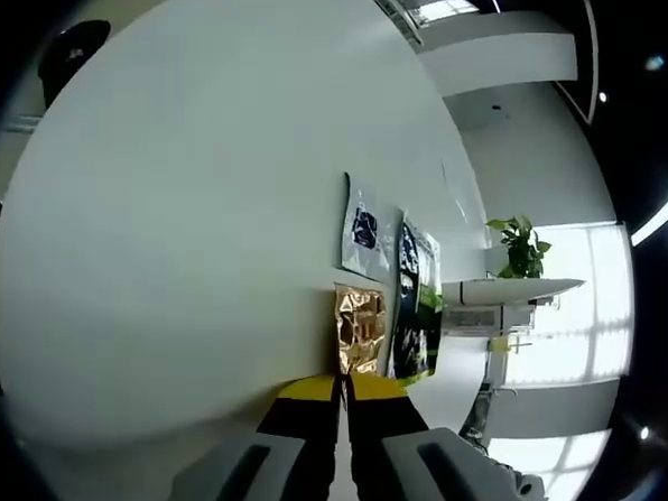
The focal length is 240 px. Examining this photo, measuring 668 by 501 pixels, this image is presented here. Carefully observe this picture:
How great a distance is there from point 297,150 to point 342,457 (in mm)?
196

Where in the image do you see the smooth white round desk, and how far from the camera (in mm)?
(173, 228), 70 mm

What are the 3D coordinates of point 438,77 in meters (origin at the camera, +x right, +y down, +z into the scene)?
(1.082, -1.856, 1.835)

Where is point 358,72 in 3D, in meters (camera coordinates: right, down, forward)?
(0.023, -0.185, 0.193)

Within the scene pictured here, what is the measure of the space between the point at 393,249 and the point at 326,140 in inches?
3.93

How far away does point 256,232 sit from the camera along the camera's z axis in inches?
3.84

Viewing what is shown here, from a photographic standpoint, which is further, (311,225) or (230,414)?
(311,225)

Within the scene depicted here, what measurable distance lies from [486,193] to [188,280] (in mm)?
2832

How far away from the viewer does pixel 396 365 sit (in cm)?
16.6

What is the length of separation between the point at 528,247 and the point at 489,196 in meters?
1.65

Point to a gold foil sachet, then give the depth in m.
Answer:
(360, 330), 0.129 m

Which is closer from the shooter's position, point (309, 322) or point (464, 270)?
point (309, 322)

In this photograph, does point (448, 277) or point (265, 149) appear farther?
point (448, 277)

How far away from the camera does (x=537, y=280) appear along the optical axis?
0.17m

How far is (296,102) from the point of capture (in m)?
0.12

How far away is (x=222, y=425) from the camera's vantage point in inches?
2.71

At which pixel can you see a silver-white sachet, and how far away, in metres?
[362, 228], 0.156 metres

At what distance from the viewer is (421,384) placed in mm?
224

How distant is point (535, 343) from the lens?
1.62 m

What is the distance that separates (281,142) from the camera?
4.43 inches

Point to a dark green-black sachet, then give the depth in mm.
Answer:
(413,300), 190 mm
